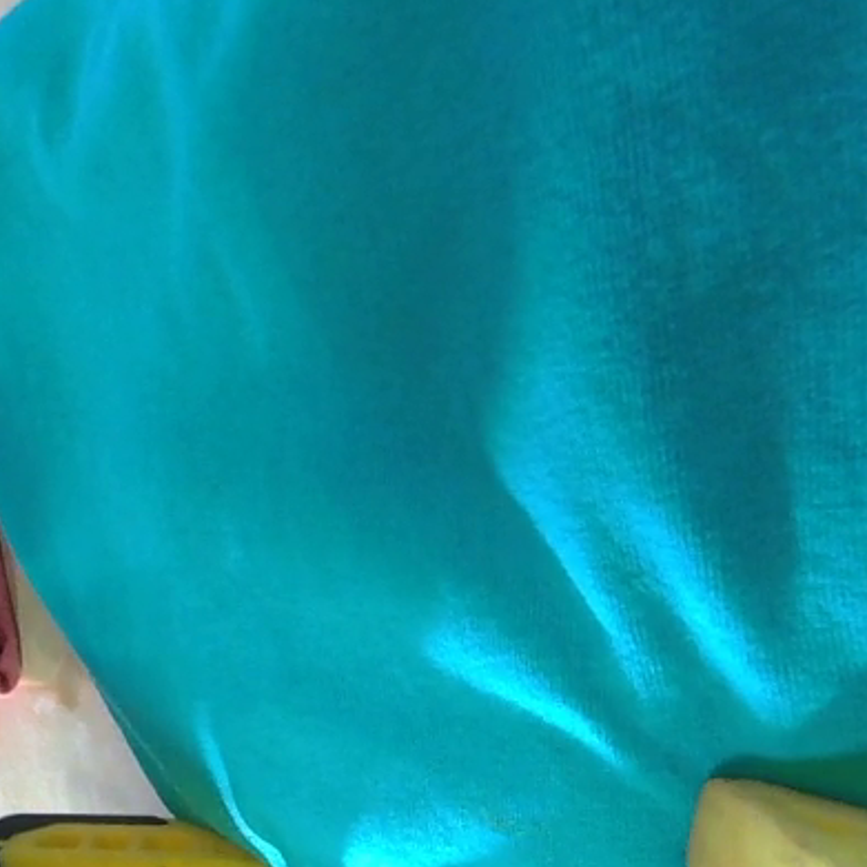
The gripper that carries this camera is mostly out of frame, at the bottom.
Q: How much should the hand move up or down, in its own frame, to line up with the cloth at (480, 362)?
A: up: 0.044 metres
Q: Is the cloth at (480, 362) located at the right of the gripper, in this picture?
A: yes
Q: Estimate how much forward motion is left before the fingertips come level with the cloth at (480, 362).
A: about 0.030 metres
